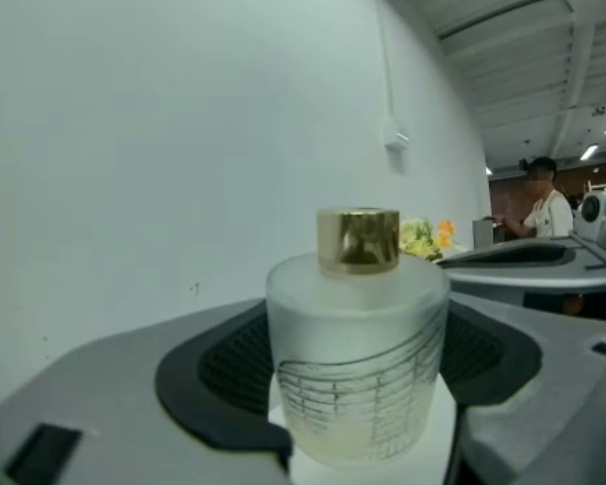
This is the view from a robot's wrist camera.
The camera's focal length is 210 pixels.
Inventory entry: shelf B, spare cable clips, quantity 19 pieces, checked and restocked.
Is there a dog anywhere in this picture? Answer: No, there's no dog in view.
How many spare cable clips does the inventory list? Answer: 19 pieces
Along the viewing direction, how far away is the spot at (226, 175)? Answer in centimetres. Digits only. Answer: 32.3
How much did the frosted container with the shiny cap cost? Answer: I can't tell its price from the photo.
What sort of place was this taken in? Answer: An indoor workspace with white walls
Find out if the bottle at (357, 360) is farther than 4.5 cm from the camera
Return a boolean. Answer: True
